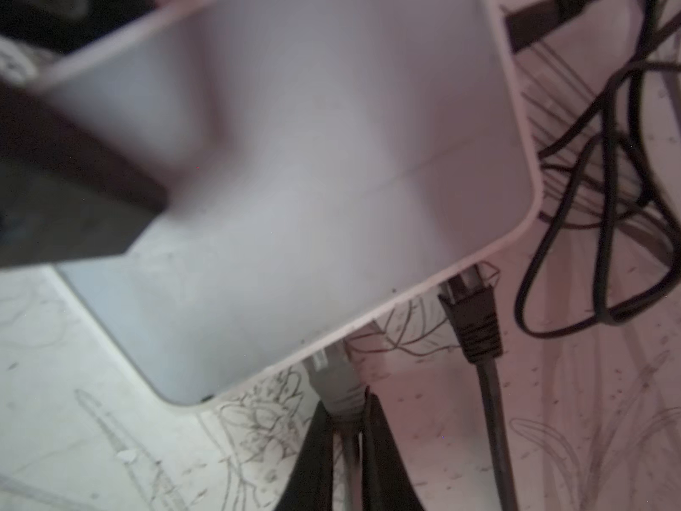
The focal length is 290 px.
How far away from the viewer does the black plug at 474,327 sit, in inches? Approx. 3 in.
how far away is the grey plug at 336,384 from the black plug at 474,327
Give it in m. Approx. 0.04 m.
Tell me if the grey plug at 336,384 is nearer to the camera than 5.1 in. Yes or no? Yes.
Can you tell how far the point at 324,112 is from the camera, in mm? Approx. 57 mm.
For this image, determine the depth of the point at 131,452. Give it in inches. Approx. 4 in.
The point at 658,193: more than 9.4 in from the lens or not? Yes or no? No.
